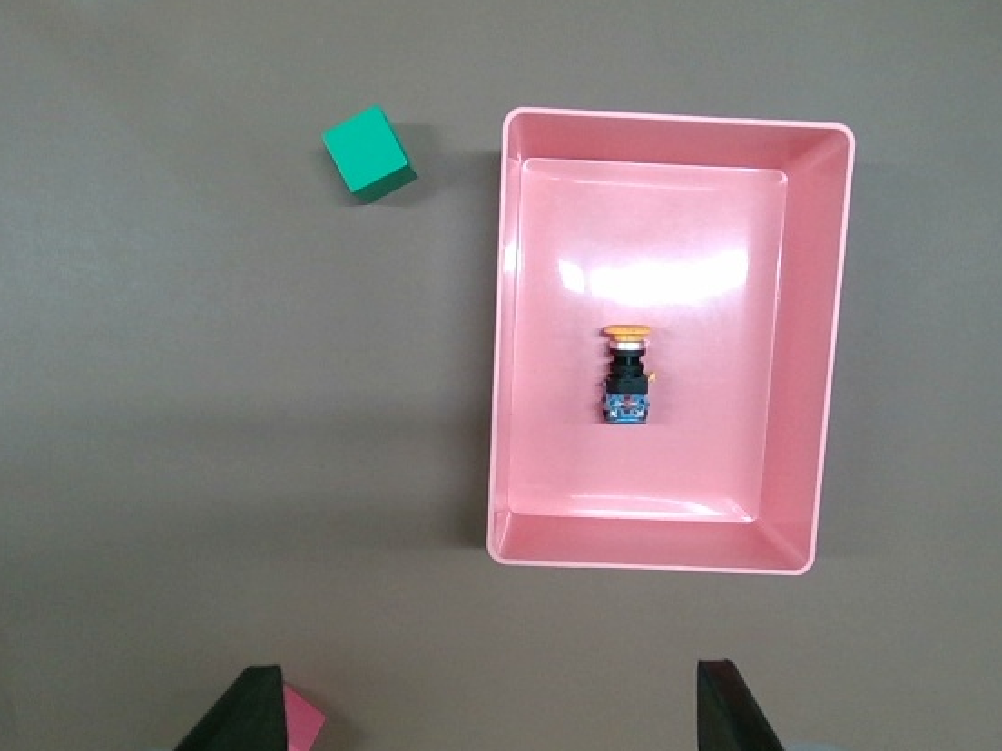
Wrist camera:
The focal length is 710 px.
Query: Check whether the green cube measures more than 9.5 cm from side to side.
[1] No
[2] Yes
Result: 1
Query: How far does the camera sit from the green cube?
[1] 112.0 cm
[2] 52.1 cm
[3] 240.8 cm
Result: 2
Query: Checking: how far is the pink tray from my camera right now?
[1] 57.5 cm
[2] 33.0 cm
Result: 1
